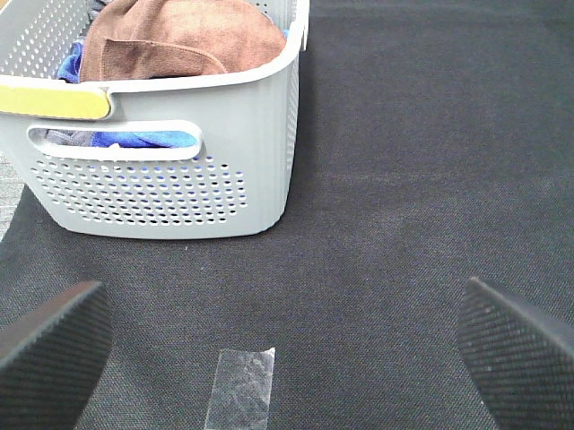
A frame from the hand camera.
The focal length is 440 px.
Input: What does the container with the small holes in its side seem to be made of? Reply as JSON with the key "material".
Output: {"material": "plastic"}
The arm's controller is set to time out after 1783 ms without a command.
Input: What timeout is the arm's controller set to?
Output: 1783 ms
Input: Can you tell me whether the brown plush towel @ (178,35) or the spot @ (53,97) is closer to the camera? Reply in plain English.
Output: The spot @ (53,97), by the look of it.
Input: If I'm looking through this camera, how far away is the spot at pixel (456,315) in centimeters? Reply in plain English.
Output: The spot at pixel (456,315) sits about 36.8 centimeters away.
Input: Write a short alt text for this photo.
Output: A light grey laundry basket holding folded cloths sits on a dark fabric surface, with gripper fingers at the lower edges.
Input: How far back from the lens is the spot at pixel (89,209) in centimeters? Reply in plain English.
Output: Roughly 38.0 centimeters from the viewpoint.
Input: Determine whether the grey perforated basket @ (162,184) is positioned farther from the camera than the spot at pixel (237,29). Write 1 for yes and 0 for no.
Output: 0
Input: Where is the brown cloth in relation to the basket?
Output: The brown cloth is inside the basket.
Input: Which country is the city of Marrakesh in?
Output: Morocco
